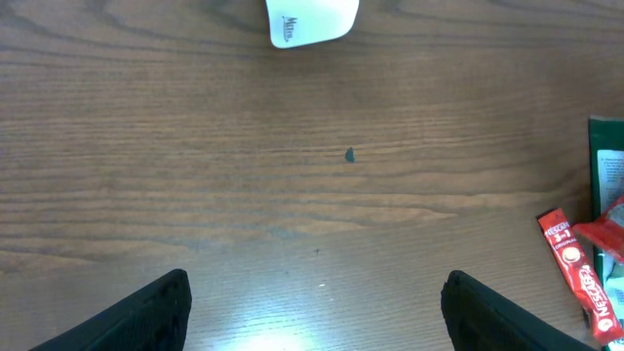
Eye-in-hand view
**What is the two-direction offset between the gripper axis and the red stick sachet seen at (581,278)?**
Move the gripper 12 in right and 7 in down.

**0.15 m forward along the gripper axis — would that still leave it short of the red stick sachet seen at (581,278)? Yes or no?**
Yes.

